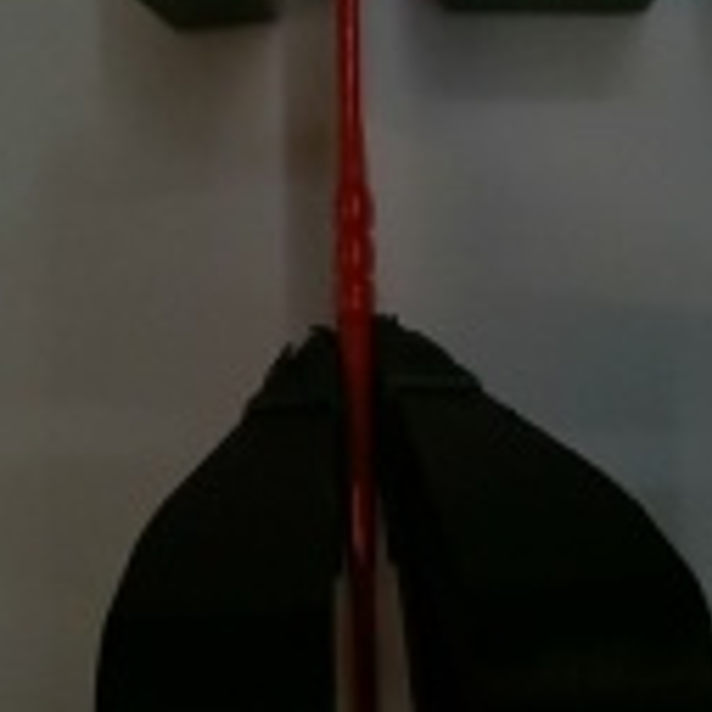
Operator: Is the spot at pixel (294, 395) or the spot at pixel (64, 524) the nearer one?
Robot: the spot at pixel (294, 395)
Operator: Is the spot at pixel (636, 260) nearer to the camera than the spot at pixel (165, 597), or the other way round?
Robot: the spot at pixel (165, 597)
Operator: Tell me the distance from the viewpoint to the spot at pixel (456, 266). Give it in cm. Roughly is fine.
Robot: 16 centimeters
